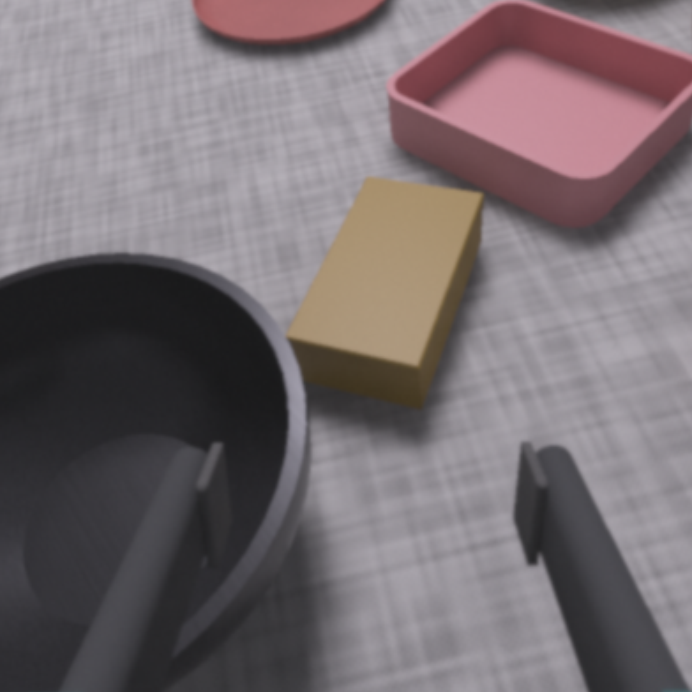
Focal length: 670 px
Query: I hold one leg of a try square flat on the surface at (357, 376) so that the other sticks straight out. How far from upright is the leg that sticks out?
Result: Around 90°.
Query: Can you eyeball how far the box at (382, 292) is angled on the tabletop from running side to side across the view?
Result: Around 69°.
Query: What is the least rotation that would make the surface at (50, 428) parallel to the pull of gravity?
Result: Around 52°.
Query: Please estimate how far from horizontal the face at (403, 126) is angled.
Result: Around 90°.
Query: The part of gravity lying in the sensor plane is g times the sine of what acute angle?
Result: Around 38°.
